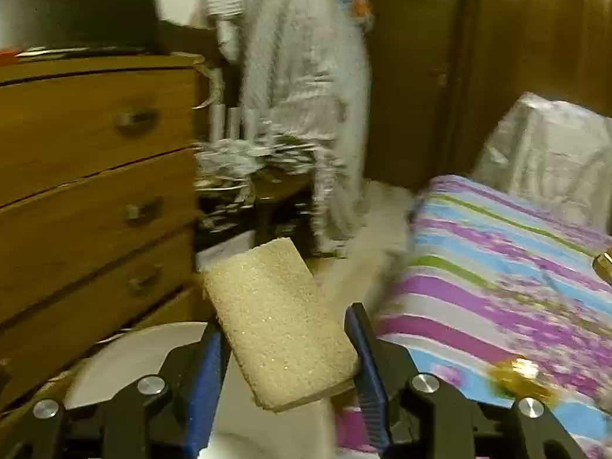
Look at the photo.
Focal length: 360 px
Which of the two gets the smaller horizontal pixel coordinate, the coarse tan sponge or the wooden dresser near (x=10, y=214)?
Answer:
the wooden dresser
Does nudging the coarse tan sponge toward the right edge of the picture mean closing in on the wooden dresser sideways?
Answer:
no
If a sonar at the camera pinged, whose echo would come back first, the wooden dresser or the coarse tan sponge?
Answer:
the coarse tan sponge
